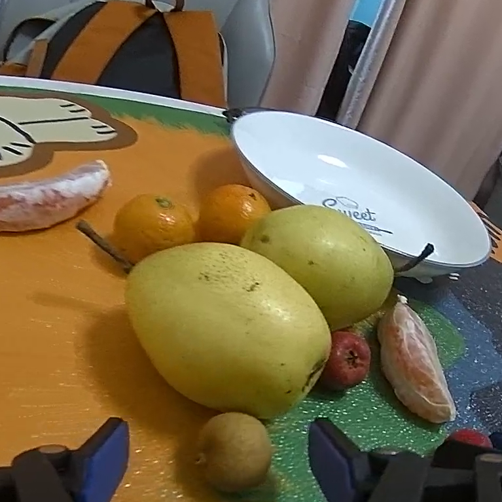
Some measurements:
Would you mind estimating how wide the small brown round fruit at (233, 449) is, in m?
My estimate is 0.025 metres.
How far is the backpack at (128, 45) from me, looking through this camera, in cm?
It's 62.7 centimetres away.
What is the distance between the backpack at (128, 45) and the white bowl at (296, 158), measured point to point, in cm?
They're about 41.8 centimetres apart.
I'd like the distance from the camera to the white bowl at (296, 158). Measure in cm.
Roughly 37.1 centimetres from the viewpoint.
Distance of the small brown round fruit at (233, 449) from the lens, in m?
Maybe 0.155 metres.
